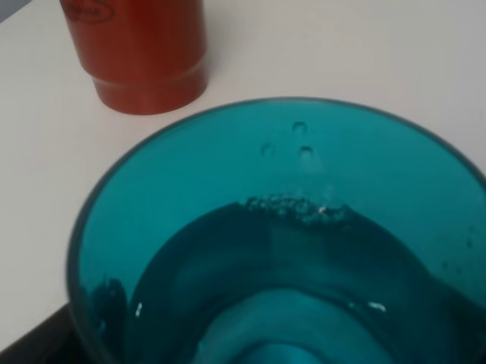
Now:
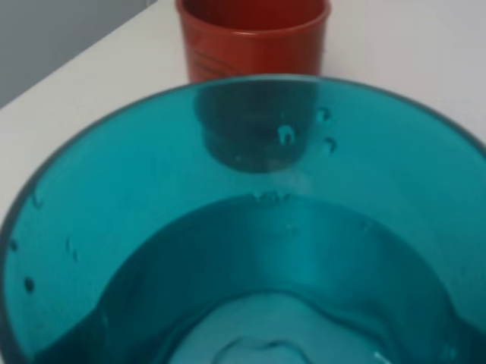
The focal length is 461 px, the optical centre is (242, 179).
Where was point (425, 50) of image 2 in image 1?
out of view
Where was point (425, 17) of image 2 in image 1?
out of view
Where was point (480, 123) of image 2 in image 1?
[392, 45]
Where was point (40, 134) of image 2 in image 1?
out of view
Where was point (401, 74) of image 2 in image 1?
[316, 15]
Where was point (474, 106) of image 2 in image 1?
[386, 31]
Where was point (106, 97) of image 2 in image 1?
[25, 76]
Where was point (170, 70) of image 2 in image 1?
hidden
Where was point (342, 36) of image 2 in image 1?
out of view
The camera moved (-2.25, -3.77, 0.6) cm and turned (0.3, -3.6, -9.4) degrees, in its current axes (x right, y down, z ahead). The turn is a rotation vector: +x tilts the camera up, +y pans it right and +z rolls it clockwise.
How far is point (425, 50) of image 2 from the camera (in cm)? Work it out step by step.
In image 1: out of view, so can't triangulate
Estimated depth ≈ 43.1 cm
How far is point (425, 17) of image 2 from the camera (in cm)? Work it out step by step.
In image 1: out of view, so can't triangulate
Estimated depth ≈ 49.1 cm
